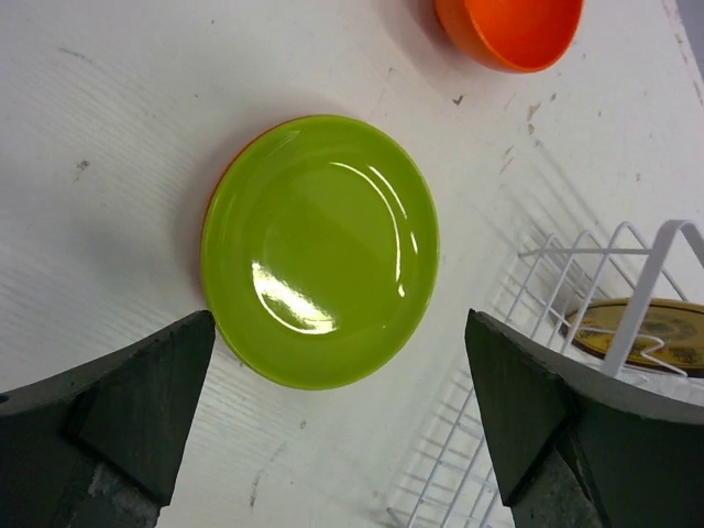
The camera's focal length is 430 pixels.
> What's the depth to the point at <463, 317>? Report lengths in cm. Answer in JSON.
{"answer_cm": 33.9}
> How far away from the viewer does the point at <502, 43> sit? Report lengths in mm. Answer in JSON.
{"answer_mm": 284}
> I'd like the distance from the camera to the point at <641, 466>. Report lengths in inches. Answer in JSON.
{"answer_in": 2.5}
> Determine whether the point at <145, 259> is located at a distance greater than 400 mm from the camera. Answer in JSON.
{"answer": false}
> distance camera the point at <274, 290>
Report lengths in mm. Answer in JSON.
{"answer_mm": 239}
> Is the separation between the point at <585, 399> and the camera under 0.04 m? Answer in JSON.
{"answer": false}
